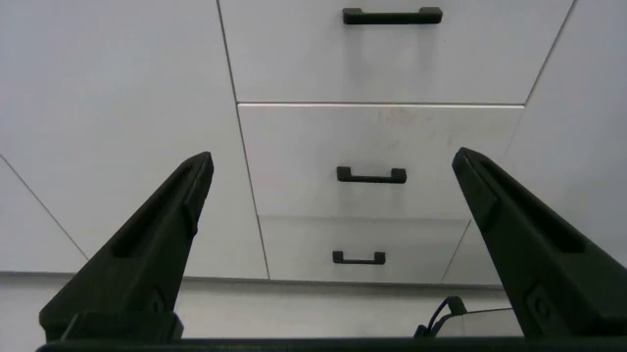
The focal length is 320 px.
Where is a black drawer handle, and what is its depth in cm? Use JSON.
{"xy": [427, 16], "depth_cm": 33.7}
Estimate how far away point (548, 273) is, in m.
0.079
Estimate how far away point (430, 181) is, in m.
0.514
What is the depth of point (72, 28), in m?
0.364
